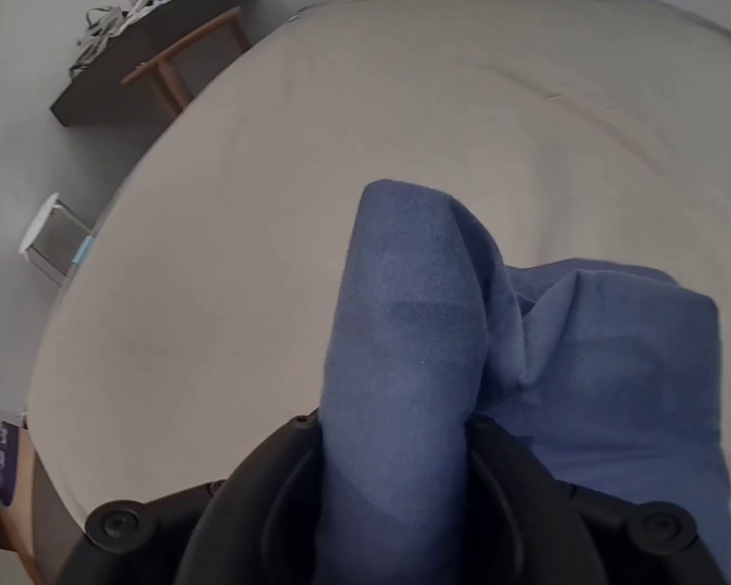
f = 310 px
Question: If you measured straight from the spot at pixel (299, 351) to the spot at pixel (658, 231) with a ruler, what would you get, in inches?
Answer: approx. 10.3 in

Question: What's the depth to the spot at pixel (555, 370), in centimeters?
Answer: approx. 13.0 cm

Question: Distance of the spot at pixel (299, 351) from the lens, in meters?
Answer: approx. 0.190 m

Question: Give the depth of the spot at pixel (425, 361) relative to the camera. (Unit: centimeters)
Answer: approx. 8.5 cm

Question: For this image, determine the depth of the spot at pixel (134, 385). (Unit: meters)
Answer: approx. 0.214 m

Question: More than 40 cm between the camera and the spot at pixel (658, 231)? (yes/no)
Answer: no

